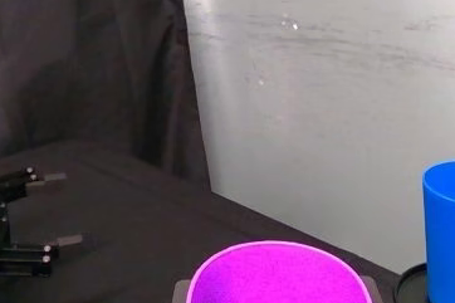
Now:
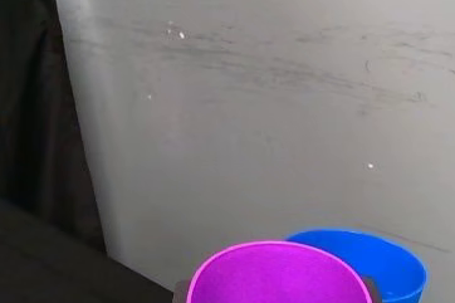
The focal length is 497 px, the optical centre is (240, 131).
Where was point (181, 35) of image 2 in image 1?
[294, 27]
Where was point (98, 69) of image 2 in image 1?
[213, 59]
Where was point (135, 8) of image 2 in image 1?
[251, 3]
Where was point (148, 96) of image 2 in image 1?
[260, 81]
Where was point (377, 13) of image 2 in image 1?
out of view
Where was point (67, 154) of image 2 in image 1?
[186, 132]
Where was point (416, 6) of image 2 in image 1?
out of view
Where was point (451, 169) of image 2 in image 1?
out of view
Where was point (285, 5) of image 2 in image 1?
out of view
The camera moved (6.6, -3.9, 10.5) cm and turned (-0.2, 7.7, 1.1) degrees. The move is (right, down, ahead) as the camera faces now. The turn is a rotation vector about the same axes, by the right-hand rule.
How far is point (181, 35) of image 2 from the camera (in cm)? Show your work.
Same point in image 1: (294, 27)
Lens distortion: small
Corrected for the turn = (294, 27) rotated by (0.2, -7.7, -1.1) degrees = (225, 25)
Parallax in x = 225 - 181 = 44 px
Pixels from centre = 225 - 240 = -15 px
Depth = (focal length * move right - pixels from centre * move ahead) / parallax = (497 * 6.6 - (-15) * 10.5) / 44 = (3280.2 - (-157.5)) / 44 = 3437.7 / 44 = 78.1 cm
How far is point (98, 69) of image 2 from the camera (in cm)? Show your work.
Same point in image 1: (213, 59)
Lens distortion: small
Corrected for the turn = (213, 59) rotated by (0.2, -7.7, -1.1) degrees = (144, 57)
Parallax in x = 144 - 98 = 46 px
Pixels from centre = 144 - 240 = -96 px
Depth = (focal length * move right - pixels from centre * move ahead) / parallax = (497 * 6.6 - (-96) * 10.5) / 46 = (3280.2 - (-1008)) / 46 = 4288.2 / 46 = 93.2 cm
